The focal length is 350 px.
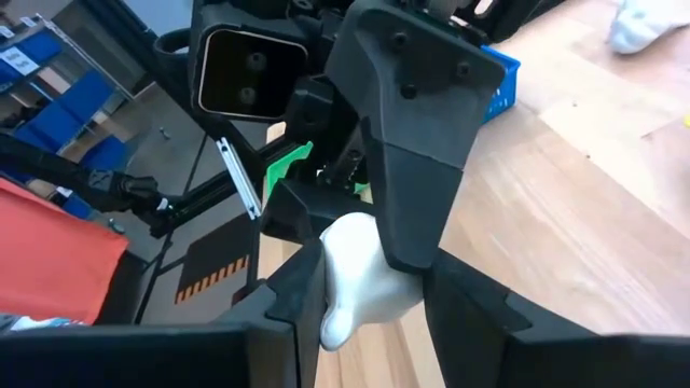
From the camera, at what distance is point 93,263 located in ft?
6.887

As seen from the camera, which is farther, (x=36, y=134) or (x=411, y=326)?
(x=36, y=134)

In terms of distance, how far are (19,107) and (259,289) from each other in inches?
178.31

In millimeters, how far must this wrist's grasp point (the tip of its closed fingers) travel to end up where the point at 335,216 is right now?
56

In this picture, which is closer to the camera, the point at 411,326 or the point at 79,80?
the point at 411,326

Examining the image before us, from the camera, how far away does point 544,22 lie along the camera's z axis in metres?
0.533

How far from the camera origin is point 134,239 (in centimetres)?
274.9

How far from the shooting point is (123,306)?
213.1 cm

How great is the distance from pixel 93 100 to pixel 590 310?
4671mm

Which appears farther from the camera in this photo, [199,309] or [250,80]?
[199,309]

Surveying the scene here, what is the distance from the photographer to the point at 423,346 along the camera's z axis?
1.020 feet

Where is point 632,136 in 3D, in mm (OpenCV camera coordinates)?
(279, -59, 338)

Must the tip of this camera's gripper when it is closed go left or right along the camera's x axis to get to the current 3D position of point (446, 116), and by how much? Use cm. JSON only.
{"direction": "right", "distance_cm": 2.4}

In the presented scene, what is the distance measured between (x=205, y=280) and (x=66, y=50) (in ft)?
11.370

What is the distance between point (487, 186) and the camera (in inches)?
15.27

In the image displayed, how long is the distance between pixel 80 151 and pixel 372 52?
178.78 inches

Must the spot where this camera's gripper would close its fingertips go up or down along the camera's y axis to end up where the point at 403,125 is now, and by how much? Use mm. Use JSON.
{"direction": "up", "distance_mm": 41}

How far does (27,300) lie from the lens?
5.483 feet

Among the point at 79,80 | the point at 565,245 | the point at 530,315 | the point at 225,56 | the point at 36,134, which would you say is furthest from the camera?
the point at 79,80

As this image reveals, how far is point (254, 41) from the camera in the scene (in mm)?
148

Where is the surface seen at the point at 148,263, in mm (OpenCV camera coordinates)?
(-1415, 481, 2487)

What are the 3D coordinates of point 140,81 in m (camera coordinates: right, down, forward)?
(-2.720, -1.524, 4.597)

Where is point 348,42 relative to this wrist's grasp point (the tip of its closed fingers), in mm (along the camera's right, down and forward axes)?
(-10, -69, 5)

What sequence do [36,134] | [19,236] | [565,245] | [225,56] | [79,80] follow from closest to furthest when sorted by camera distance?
[225,56] → [565,245] → [19,236] → [36,134] → [79,80]

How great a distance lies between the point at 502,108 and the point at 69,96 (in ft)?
14.443

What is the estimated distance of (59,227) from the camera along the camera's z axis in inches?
80.81

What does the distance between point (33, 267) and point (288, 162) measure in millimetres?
2000
